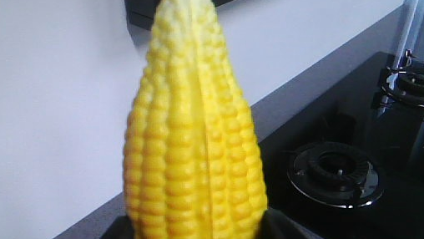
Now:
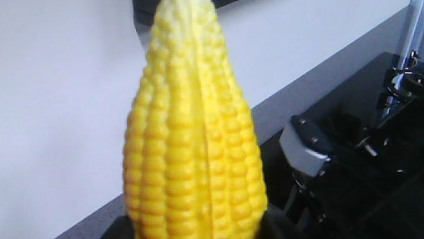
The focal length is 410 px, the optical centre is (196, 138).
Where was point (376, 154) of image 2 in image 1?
moved
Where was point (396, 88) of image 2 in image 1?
[391, 87]
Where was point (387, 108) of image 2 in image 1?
[382, 107]
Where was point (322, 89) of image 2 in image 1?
[317, 89]
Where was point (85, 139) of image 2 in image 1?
[79, 141]
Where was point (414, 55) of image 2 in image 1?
[408, 55]
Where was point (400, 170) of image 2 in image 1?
moved
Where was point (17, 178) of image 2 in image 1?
[9, 181]
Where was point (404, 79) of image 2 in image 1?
[398, 79]
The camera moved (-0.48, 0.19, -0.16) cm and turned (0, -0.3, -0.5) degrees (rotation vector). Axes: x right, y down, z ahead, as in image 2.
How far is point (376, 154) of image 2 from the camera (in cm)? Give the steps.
In image 1: it moved, so can't triangulate
Depth by eye ≈ 38.1 cm
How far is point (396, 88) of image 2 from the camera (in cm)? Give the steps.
In image 1: (391, 87)
Lens distortion: small
Corrected for the turn = (391, 87) rotated by (0, 0.3, 0.5) degrees = (394, 89)
Parallax in x = 394 - 396 = -2 px, too small to triangulate
Depth by eye ≈ 91.2 cm
